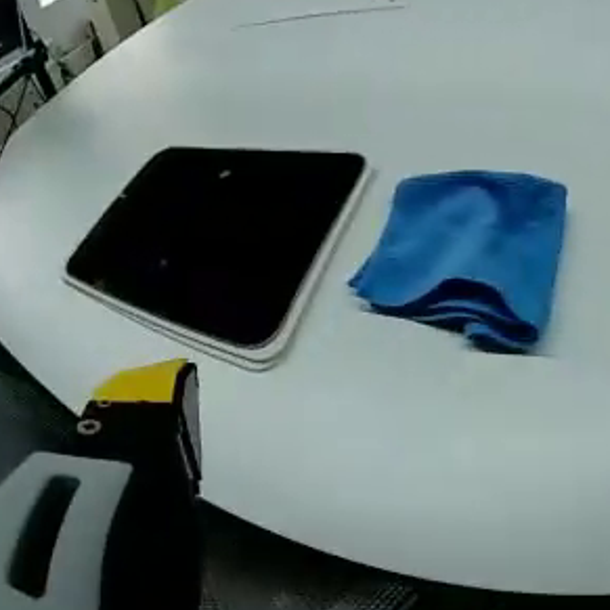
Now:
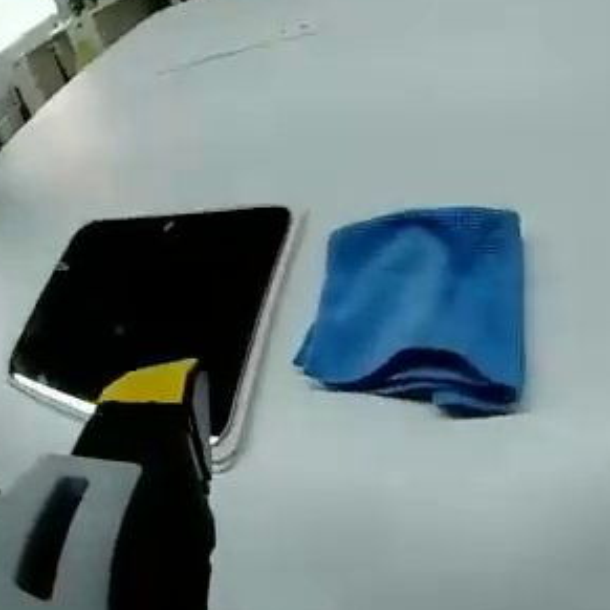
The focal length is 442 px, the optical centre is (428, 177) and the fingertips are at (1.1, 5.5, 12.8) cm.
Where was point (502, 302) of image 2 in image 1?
[540, 259]
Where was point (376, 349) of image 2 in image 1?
[423, 281]
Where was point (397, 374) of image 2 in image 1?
[438, 302]
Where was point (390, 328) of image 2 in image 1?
[440, 266]
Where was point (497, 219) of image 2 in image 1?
[548, 188]
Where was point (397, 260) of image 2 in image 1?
[455, 212]
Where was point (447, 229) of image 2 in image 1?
[503, 191]
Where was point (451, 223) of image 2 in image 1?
[507, 186]
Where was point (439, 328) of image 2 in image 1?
[482, 268]
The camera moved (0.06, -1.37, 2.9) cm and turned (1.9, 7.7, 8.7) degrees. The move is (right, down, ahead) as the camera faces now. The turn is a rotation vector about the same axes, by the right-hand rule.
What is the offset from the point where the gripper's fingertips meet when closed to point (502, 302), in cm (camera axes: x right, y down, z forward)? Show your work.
Match in image 1: (540, 259)
Lens distortion: too large to triangulate
Estimated depth ≈ 18.0 cm
Right of the camera ≈ 3.1 cm
Down from the camera ≈ 5.3 cm
From the fingertips = (right, down, depth) − fingertips = (3.1, 5.3, 18.0) − (1.1, 5.5, 12.8) = (2.0, -0.2, 5.2) cm
Is that point where the fingertips would close? no
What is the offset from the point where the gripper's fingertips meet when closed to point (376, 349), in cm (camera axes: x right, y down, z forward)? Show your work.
Match in image 1: (423, 281)
Lens distortion: too large to triangulate
Estimated depth ≈ 17.3 cm
Right of the camera ≈ -2.1 cm
Down from the camera ≈ 7.1 cm
From the fingertips = (right, down, depth) − fingertips = (-2.1, 7.1, 17.3) − (1.1, 5.5, 12.8) = (-3.2, 1.6, 4.5) cm
Is that point where the fingertips would close? no
